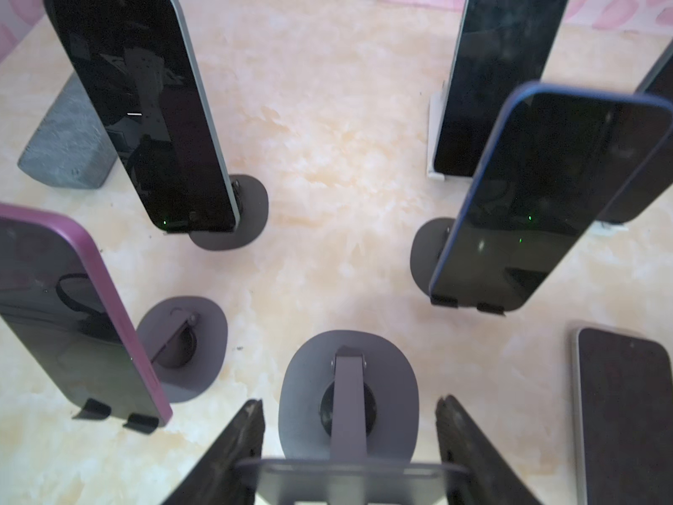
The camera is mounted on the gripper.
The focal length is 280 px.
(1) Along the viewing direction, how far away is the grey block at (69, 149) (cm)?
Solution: 29 centimetres
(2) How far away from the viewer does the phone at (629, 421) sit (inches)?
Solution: 8 inches
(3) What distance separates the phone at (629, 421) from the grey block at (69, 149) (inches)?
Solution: 21 inches
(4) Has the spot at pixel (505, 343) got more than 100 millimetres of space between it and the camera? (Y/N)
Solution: Y
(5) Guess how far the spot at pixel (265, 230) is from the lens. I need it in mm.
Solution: 285 millimetres
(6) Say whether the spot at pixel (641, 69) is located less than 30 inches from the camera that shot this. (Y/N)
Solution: Y
